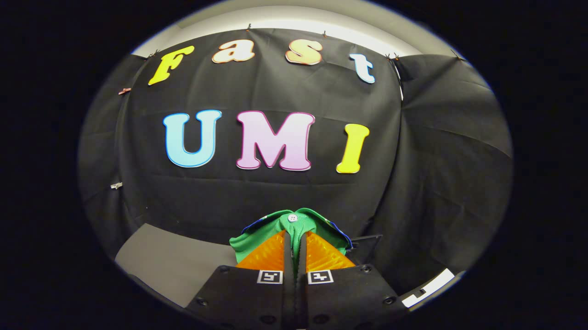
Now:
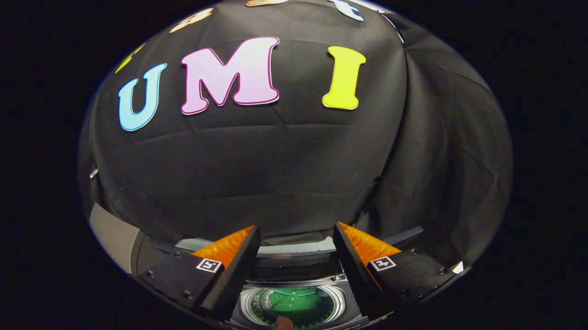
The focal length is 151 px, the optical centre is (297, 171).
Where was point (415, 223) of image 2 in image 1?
[401, 247]
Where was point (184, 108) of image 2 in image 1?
[240, 163]
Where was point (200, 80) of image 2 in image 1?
[255, 143]
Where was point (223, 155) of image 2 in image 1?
[265, 201]
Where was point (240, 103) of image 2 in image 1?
[284, 168]
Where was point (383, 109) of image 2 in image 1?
[376, 170]
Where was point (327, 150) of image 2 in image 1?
[337, 200]
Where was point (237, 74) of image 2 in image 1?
[284, 145]
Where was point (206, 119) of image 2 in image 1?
[256, 174]
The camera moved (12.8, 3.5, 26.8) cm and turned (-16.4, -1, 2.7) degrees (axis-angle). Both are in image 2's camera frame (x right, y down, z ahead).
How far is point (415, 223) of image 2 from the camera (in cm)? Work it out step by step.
In image 1: (401, 247)
Lens distortion: too large to triangulate
Depth by eye ≈ 50.0 cm
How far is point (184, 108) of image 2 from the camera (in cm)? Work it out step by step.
In image 1: (240, 163)
Lens distortion: too large to triangulate
Depth by eye ≈ 38.1 cm
